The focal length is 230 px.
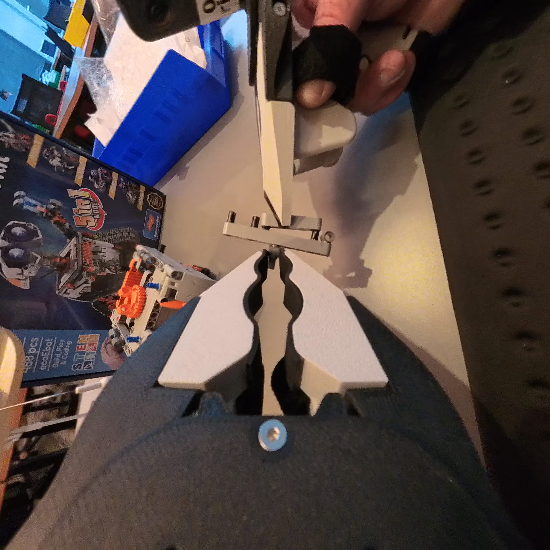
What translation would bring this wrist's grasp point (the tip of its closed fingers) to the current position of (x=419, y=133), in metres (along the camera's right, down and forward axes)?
(0.109, -0.091, 0.021)

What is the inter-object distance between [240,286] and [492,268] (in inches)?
5.39

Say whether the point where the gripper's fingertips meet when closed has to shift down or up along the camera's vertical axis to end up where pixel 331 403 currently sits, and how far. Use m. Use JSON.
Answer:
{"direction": "down", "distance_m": 0.048}

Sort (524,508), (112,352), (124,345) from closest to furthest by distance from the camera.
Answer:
(524,508) → (124,345) → (112,352)

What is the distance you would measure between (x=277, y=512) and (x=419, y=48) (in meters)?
0.24

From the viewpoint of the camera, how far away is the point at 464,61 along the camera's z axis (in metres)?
0.15

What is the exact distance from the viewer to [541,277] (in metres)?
0.11

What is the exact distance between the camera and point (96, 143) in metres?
0.45

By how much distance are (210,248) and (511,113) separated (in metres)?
0.30

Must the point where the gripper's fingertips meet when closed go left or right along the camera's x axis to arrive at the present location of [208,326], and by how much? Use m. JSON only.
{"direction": "left", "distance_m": 0.023}

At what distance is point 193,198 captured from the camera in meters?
0.38

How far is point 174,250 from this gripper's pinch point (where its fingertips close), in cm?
28.7

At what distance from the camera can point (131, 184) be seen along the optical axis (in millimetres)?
394

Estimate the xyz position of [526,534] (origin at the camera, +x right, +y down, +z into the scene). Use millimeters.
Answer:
(114, 117, 104)

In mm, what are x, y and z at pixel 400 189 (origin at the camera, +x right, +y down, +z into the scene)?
(99, -68, 183)

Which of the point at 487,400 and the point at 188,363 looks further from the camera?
the point at 487,400

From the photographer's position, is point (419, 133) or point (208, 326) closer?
point (208, 326)

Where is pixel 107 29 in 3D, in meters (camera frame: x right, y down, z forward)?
(-0.286, -0.420, 0.395)

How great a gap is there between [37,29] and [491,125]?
7.15 m

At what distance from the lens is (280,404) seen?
207 mm

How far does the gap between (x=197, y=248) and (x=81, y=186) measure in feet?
0.61

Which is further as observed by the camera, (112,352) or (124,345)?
(112,352)

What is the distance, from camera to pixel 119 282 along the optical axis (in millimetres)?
362

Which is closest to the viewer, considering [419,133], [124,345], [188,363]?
[188,363]

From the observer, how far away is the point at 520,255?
0.395 feet

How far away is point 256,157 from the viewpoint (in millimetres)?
300

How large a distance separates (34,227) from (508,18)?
0.48 m
